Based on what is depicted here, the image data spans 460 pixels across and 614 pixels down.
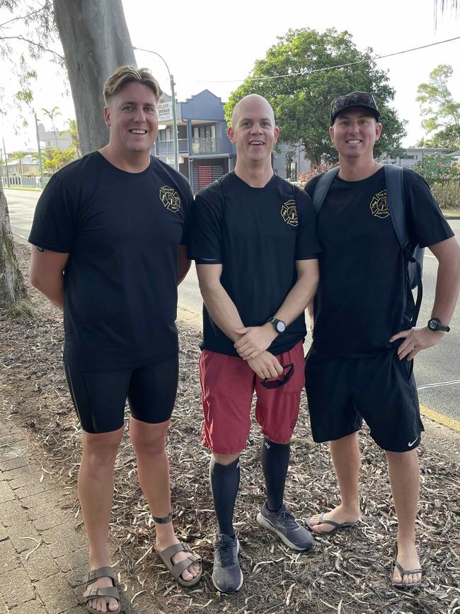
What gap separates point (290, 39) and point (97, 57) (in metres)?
37.6

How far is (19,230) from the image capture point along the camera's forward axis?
19.7 meters

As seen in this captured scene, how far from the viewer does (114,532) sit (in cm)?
286

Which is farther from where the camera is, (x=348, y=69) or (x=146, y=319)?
(x=348, y=69)

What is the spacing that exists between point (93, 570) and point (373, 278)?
192 centimetres

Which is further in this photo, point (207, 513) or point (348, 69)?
point (348, 69)

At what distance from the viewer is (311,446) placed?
3.61m

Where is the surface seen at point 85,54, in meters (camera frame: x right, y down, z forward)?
(-0.92, -1.60, 3.33)

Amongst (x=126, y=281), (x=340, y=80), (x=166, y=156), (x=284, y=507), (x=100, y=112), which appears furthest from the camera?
(x=166, y=156)

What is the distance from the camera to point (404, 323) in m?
2.54

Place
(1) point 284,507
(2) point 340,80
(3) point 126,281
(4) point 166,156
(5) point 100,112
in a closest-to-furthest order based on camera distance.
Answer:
(3) point 126,281, (1) point 284,507, (5) point 100,112, (2) point 340,80, (4) point 166,156

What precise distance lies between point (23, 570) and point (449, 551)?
2.12m

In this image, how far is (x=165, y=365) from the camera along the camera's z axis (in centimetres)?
246

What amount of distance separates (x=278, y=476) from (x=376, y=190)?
1540mm

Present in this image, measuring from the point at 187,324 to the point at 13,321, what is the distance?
222 cm

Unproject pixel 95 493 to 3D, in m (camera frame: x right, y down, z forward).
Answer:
(-0.63, 0.87, 2.46)

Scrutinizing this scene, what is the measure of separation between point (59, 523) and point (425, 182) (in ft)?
8.66

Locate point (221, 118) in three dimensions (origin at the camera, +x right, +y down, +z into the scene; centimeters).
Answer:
(-71, -1518, 4231)

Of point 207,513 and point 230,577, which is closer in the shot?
point 230,577

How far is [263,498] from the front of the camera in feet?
10.1

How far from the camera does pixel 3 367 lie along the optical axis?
5.30 metres

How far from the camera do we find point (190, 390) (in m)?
4.59

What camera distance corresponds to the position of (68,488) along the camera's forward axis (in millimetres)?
3264
